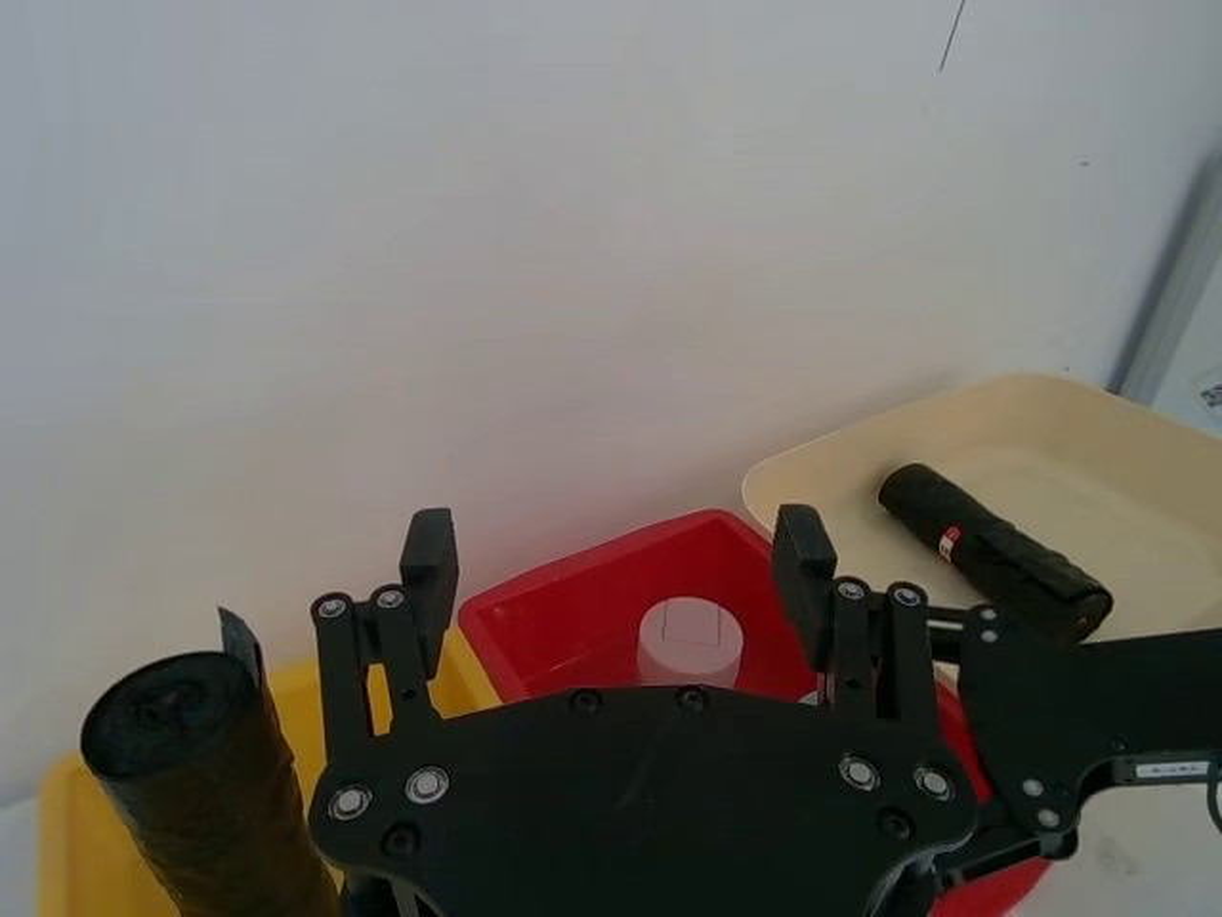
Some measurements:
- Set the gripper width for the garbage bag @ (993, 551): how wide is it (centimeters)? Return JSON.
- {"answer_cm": 5.2}
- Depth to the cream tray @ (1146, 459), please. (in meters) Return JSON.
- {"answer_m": 0.622}
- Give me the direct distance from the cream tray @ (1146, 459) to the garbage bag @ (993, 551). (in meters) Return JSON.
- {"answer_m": 0.224}
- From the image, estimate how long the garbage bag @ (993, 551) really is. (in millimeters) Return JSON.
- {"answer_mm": 175}
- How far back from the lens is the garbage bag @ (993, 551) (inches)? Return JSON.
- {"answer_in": 20.2}
